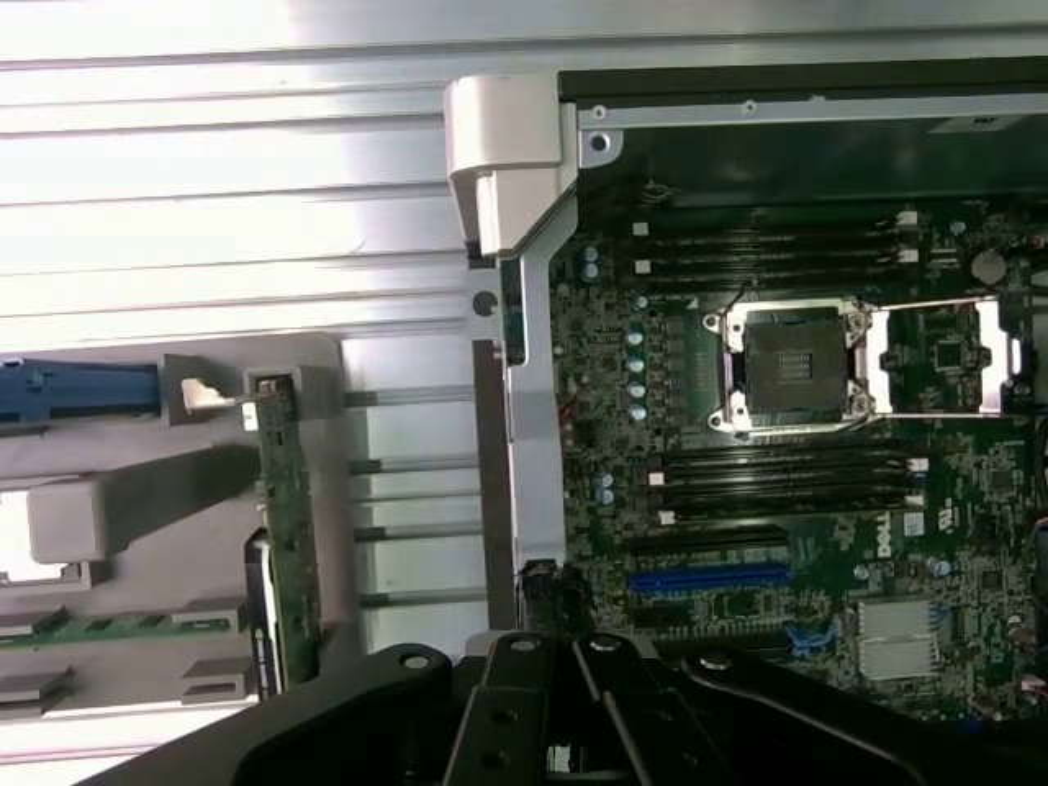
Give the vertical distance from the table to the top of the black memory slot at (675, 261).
2.4 cm

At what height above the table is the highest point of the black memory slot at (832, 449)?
2.0 cm

